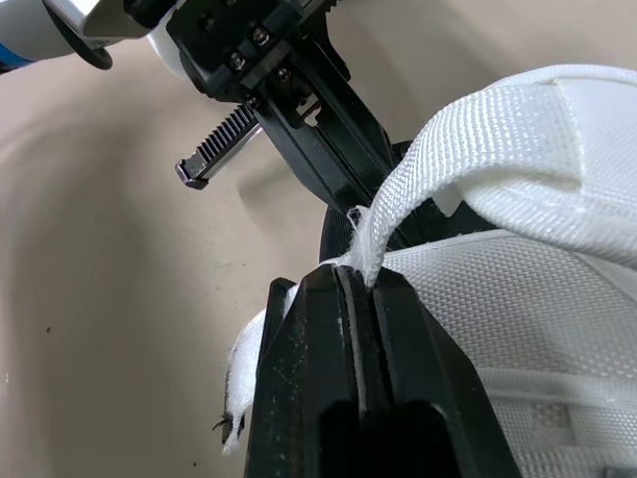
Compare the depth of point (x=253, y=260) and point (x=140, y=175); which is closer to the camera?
Point (x=253, y=260), by the look of it.
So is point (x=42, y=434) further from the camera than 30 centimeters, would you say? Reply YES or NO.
NO
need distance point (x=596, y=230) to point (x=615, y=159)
roughly 1.3 centimeters
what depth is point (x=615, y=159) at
Estimated at 6.5 centimeters.
